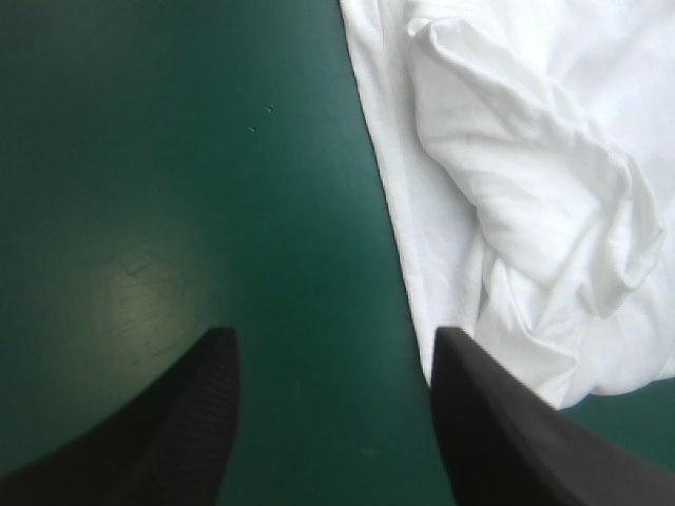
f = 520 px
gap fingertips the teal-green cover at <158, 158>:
19.3 centimeters
